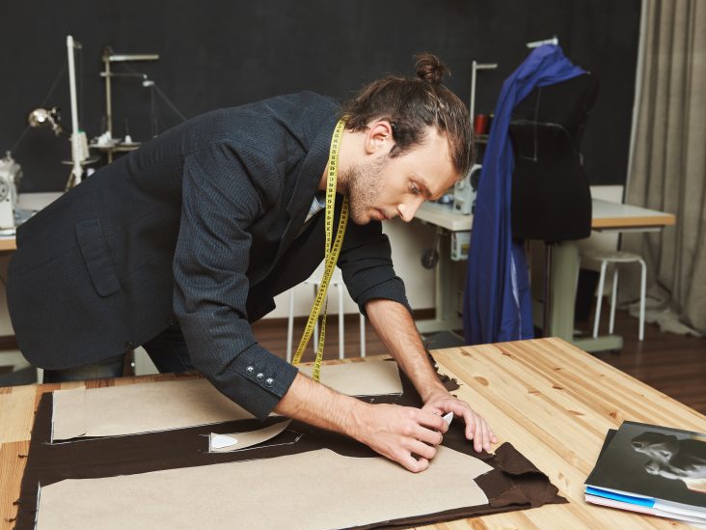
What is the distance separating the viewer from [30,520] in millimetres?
1044

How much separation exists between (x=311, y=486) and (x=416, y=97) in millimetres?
688

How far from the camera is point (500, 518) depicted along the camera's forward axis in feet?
3.58

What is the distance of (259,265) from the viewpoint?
5.07 feet

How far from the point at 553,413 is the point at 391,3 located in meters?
3.48

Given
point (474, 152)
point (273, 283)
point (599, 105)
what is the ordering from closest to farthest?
1. point (474, 152)
2. point (273, 283)
3. point (599, 105)

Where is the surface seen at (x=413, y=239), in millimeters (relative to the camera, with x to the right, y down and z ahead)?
(379, -157, 4713)

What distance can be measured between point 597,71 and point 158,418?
14.1 ft

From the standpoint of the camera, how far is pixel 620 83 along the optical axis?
195 inches

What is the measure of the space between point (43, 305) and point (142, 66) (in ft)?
9.23

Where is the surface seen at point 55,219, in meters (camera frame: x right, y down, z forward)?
(-0.65, -0.10, 1.66)

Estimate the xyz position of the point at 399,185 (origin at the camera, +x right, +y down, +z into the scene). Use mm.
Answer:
(85, -143, 1363)

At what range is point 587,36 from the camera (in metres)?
4.81

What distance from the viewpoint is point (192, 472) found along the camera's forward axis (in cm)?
117

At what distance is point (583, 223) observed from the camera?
340cm

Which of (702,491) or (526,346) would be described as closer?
(702,491)

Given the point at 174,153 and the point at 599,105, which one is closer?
the point at 174,153

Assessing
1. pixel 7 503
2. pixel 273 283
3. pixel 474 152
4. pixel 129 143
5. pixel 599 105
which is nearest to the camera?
pixel 7 503

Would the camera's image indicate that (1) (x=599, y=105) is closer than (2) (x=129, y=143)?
No

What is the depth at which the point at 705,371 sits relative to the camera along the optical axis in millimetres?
3834

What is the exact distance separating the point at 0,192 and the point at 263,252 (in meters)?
1.96

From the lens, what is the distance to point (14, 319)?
5.41 ft

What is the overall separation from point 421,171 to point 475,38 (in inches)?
139
